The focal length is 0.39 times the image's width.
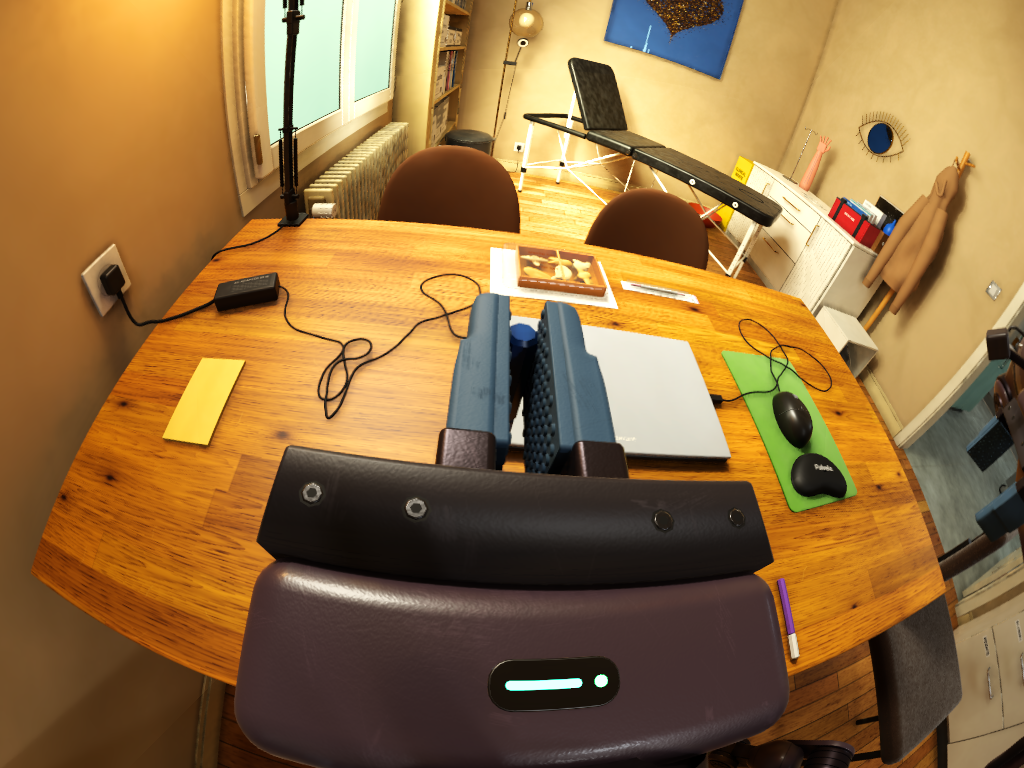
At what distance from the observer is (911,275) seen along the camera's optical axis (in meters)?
1.427

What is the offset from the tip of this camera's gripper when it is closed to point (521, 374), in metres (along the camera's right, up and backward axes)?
(0.001, -0.010, 0.004)

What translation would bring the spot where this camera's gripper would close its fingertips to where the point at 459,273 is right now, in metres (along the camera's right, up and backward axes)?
(-0.089, 0.171, -0.518)

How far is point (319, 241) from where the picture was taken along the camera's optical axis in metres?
0.669

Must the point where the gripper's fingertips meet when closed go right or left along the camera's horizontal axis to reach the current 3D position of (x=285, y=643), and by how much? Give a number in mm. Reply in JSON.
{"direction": "left", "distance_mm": 33}

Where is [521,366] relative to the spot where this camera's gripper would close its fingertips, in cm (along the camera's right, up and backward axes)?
(0.1, -0.8, 0.7)

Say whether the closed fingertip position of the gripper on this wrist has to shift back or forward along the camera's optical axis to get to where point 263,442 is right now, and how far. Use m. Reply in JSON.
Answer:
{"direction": "forward", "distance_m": 0.256}

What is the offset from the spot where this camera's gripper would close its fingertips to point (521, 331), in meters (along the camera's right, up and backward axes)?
(0.001, 0.002, 0.011)

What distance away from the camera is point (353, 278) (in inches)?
23.73

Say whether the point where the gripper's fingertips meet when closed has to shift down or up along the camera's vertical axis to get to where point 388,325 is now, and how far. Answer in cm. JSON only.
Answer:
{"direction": "up", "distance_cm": 6.9}

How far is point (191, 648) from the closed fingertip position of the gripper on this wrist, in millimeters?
402

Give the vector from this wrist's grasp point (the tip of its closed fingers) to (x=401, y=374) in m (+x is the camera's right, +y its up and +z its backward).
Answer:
(-0.139, -0.002, -0.354)

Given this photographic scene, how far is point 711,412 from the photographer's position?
1.627 feet

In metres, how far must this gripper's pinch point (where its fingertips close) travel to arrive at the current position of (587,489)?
0.071

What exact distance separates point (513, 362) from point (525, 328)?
1.1cm

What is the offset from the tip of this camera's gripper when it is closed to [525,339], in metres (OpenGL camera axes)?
(0.002, 0.000, 0.013)

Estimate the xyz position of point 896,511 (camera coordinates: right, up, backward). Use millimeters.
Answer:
(665, -221, -440)

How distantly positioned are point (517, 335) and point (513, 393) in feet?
0.076

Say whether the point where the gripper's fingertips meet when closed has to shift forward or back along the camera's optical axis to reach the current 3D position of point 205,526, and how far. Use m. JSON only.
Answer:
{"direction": "forward", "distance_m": 0.178}
